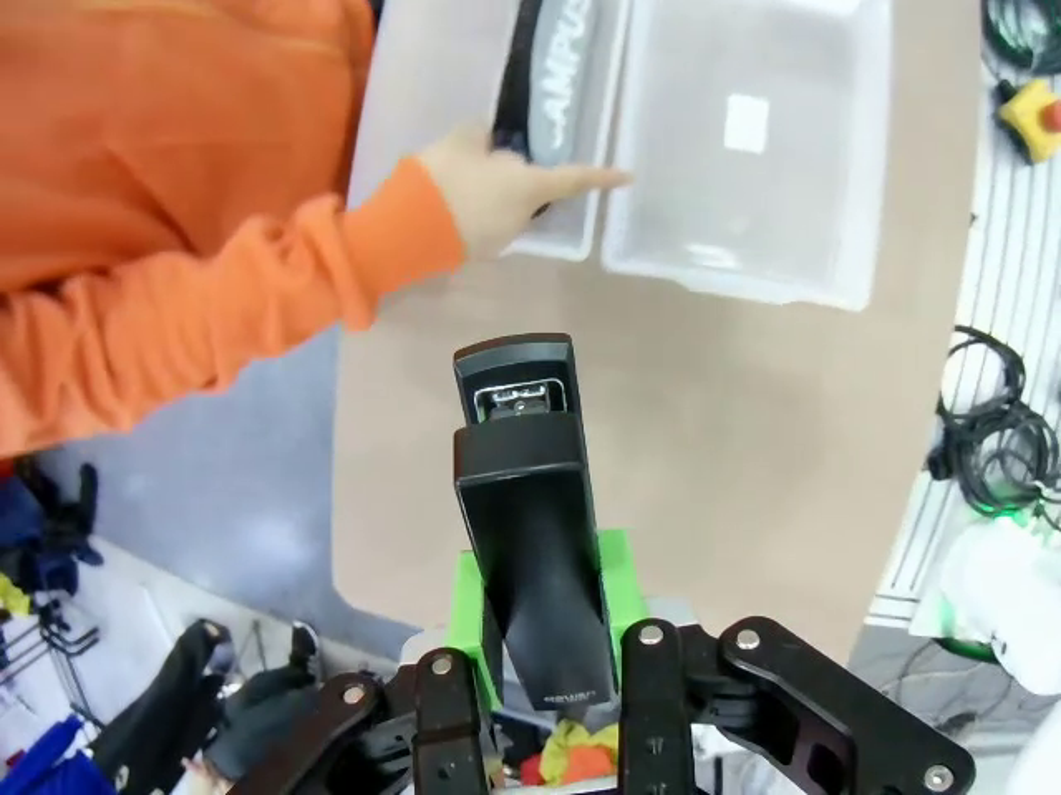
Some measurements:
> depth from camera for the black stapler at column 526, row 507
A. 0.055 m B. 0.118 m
B
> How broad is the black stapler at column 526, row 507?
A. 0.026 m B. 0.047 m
A
